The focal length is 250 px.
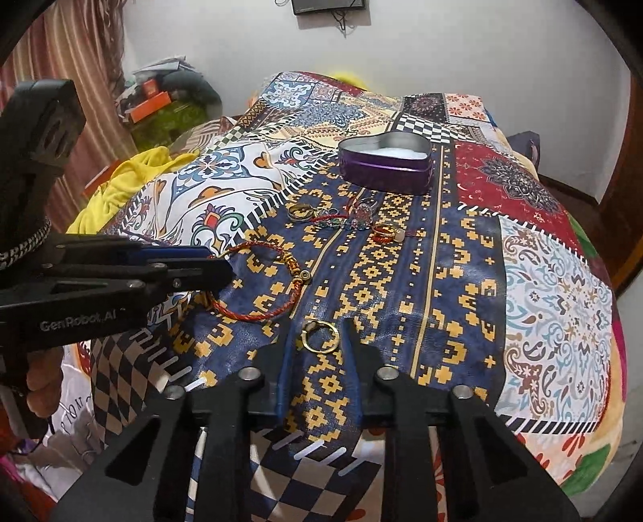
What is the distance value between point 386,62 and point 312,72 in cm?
43.7

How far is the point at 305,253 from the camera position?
0.17m

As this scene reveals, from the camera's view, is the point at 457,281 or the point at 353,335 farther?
the point at 457,281

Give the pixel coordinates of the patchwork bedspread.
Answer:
(542,261)

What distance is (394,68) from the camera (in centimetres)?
100.2

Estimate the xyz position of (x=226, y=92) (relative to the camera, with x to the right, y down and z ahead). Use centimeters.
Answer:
(-61.1, -122.0, 136.1)

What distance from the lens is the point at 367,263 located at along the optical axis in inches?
5.96

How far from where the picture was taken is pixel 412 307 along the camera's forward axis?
0.398 feet

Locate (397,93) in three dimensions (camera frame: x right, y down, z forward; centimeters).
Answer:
(48.0, -98.8, 111.5)

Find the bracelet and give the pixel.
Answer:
[257, 281]

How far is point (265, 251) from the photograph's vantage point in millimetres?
170

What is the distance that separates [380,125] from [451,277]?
28.5cm

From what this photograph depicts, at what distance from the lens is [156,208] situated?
0.22 meters

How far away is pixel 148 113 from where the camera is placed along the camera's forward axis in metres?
1.08

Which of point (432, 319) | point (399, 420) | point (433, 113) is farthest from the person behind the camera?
point (433, 113)

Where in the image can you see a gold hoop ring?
(320,336)

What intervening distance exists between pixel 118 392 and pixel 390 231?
0.21 m

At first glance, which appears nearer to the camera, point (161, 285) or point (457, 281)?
point (161, 285)

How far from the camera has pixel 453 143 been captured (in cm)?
28.2

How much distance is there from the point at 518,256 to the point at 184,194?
0.927 ft
